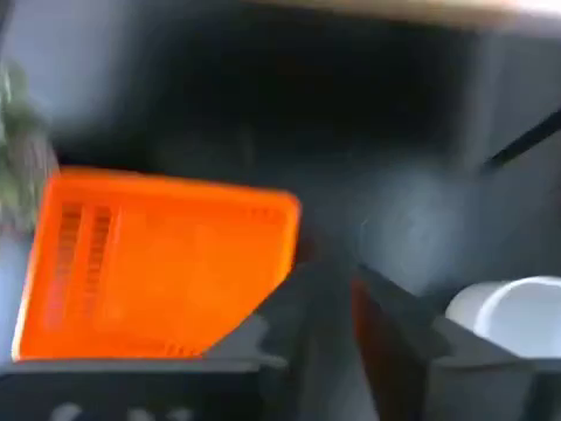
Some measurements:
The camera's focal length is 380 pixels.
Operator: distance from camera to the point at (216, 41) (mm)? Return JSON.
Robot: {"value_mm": 281}
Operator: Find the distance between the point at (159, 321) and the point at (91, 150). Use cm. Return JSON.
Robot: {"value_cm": 13.6}
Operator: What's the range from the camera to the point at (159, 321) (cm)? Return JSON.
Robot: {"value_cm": 25.9}
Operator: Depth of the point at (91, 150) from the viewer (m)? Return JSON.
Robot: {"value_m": 0.287}
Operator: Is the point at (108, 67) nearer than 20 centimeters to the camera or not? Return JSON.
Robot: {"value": false}
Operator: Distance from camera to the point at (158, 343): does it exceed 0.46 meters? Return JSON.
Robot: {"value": false}
